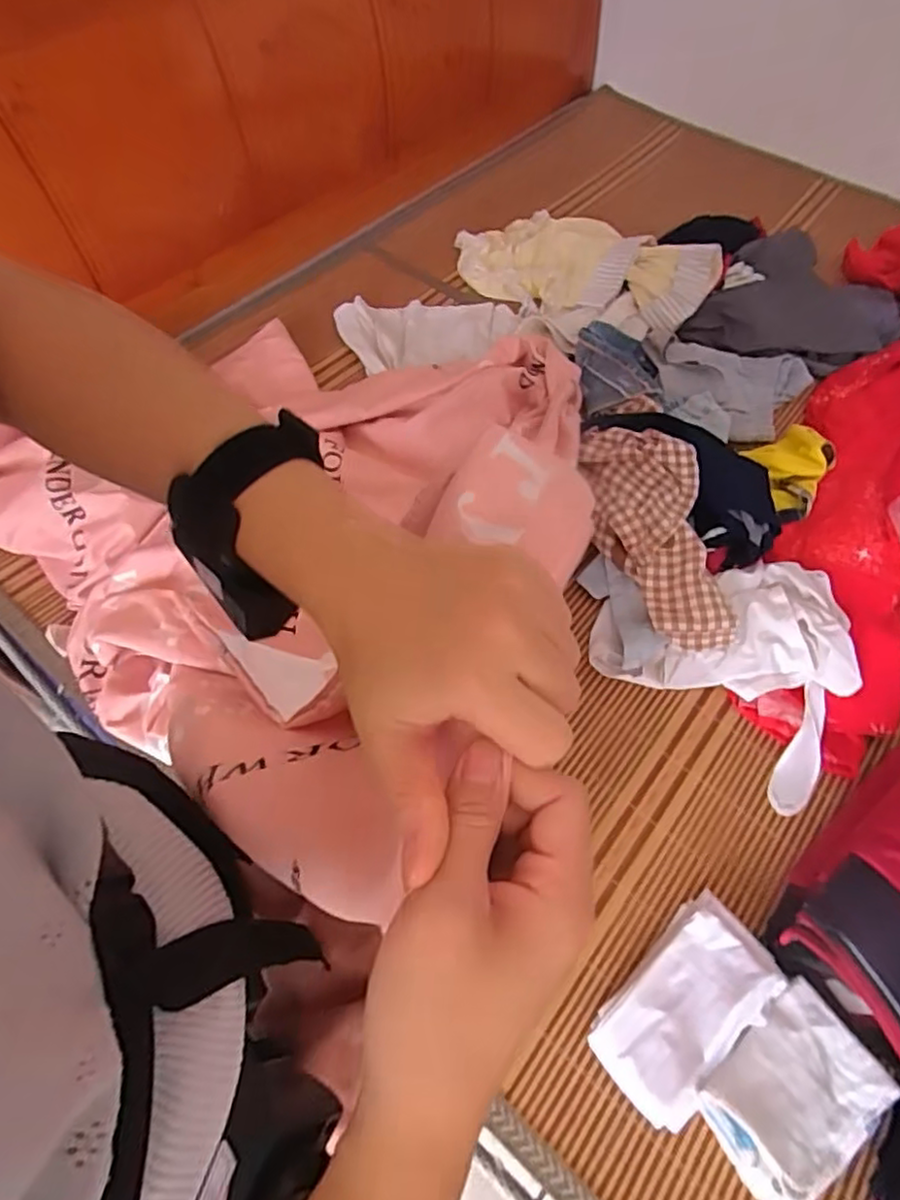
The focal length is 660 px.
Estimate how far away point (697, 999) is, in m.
0.597
